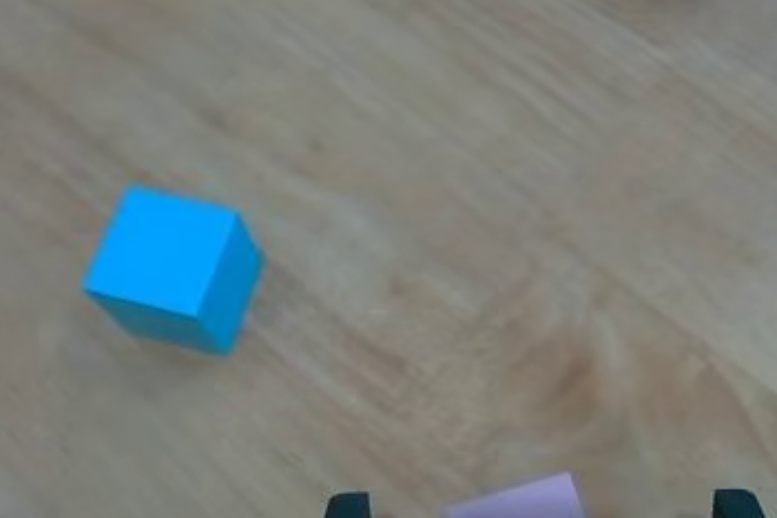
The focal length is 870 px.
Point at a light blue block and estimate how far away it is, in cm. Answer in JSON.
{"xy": [175, 268], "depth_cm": 21.3}
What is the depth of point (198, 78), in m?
0.272
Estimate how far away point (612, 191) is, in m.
0.258
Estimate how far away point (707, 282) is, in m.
0.247
